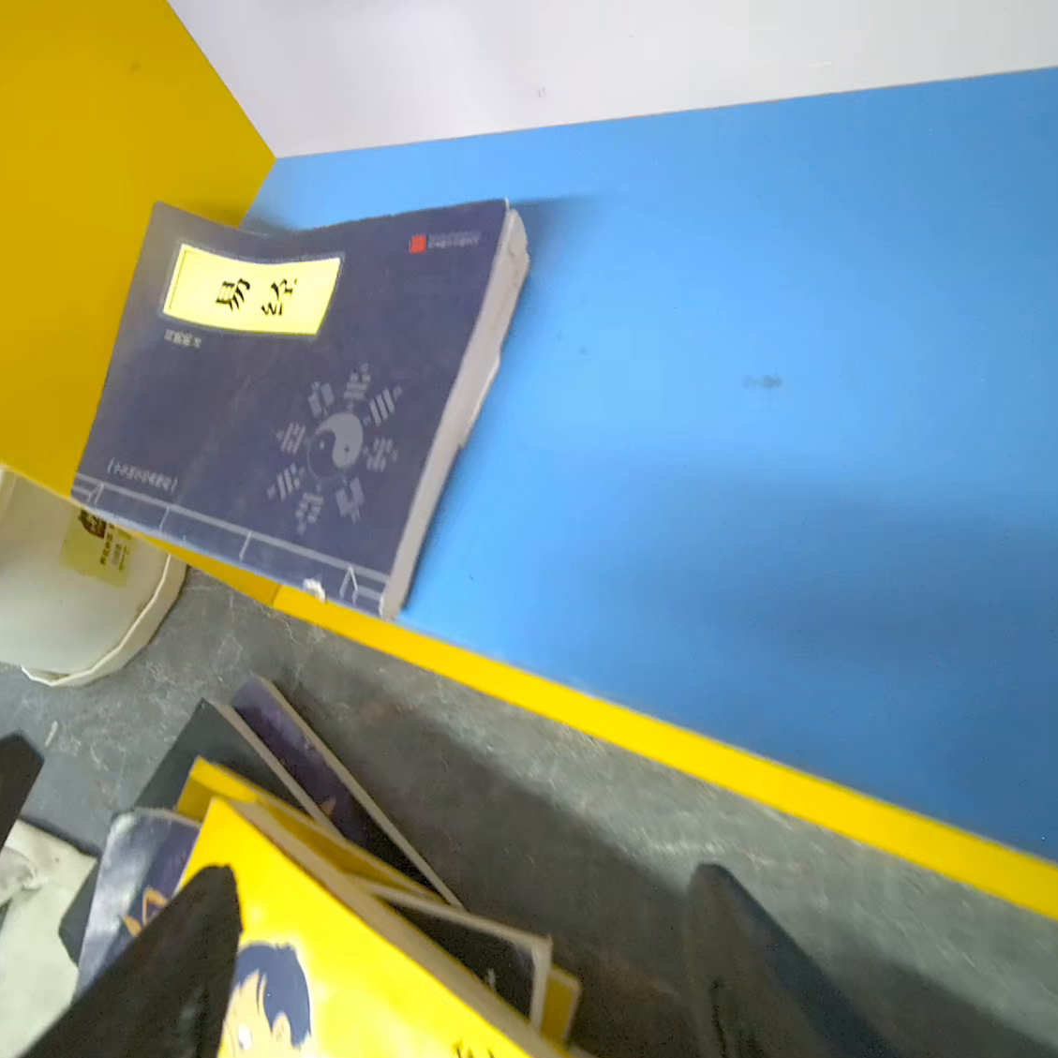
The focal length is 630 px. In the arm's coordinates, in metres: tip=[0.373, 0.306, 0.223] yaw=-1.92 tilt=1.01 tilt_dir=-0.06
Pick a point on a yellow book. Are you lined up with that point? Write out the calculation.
Yellow book: pixel (358, 992)
Going straight down, the gripper lands at: (659, 893)
Offset right in the picture ≈ -0.096 m
Offset up in the picture ≈ -0.028 m
Picture right, in the arm's axes = (cos(yaw), sin(yaw)) = (cos(-1.92), sin(-1.92)) = (-0.342, -0.940)
Picture up, in the arm's axes = (-sin(yaw), cos(yaw)) = (0.940, -0.342)
Move = offset right · picture right + offset up · picture up = -0.096 · (-0.342, -0.940) + (-0.028) · (0.940, -0.342) = (0.007, 0.100) m
Goal = tip + move = (0.373, 0.306) + (0.007, 0.100) = (0.380, 0.406) m
Length of the move = √(0.007² + 0.100²) = 0.100 m
Lined up (within 0.02 m)? 0.100 ≥ 0.02, so no
